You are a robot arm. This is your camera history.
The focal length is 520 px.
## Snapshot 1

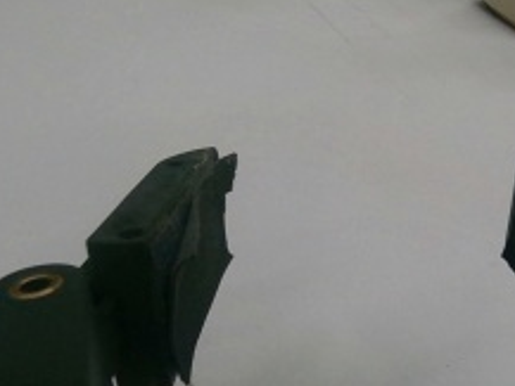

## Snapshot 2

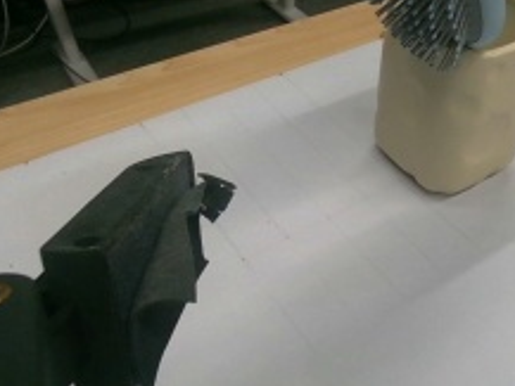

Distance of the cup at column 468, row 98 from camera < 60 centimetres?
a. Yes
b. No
a

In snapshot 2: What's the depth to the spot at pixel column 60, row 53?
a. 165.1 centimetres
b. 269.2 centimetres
a

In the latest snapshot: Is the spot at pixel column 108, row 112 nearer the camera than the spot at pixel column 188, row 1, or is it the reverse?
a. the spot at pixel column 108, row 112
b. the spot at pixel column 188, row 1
a

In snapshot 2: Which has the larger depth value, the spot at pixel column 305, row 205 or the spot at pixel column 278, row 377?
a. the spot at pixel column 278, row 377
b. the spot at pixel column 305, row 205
b

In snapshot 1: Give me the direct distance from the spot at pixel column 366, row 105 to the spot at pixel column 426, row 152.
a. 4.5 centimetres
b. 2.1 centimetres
a

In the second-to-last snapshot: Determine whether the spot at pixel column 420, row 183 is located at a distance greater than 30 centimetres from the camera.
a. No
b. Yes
a

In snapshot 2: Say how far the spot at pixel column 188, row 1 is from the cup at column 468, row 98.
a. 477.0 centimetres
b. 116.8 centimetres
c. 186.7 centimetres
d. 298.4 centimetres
c

